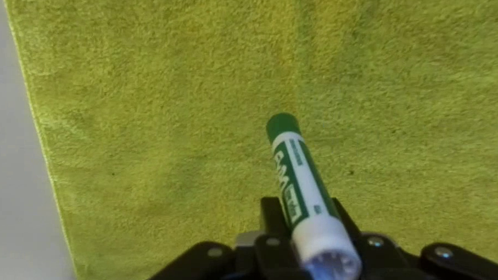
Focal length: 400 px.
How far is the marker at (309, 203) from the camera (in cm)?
14.8
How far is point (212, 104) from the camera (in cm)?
26.5
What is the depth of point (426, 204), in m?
0.31
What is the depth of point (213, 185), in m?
0.30
